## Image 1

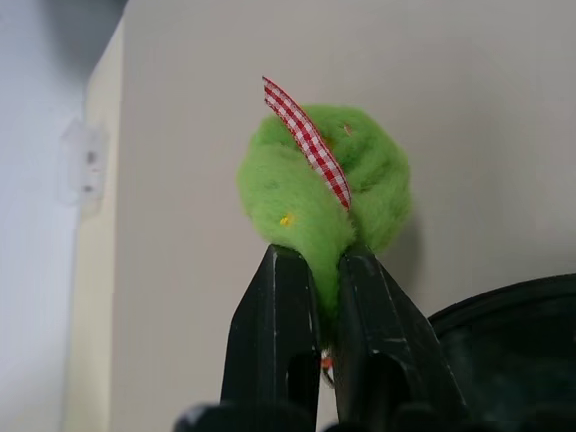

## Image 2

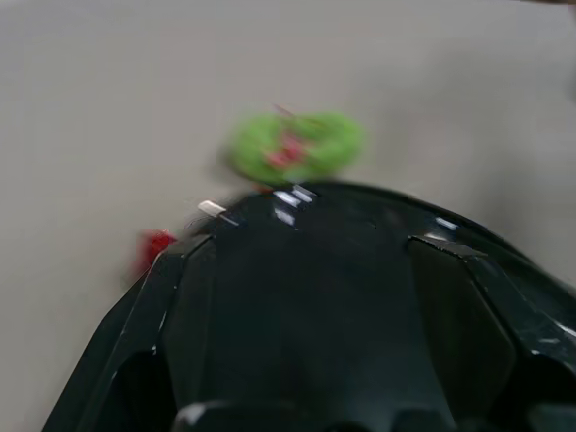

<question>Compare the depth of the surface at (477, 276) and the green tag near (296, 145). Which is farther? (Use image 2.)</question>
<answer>green tag near (296, 145)</answer>
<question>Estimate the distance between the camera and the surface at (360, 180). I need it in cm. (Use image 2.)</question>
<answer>22.3</answer>
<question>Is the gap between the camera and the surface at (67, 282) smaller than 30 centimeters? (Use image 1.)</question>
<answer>no</answer>
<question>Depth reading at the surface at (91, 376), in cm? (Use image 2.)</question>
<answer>5.8</answer>
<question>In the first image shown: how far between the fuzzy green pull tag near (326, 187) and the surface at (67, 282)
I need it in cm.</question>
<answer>63.6</answer>
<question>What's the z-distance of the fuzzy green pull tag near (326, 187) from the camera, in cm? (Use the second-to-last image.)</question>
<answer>9.2</answer>
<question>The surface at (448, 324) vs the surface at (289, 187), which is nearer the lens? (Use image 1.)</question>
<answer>surface at (289, 187)</answer>
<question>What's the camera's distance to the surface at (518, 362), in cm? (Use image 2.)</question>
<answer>6.1</answer>
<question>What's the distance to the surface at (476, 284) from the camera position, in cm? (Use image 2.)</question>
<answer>7.2</answer>
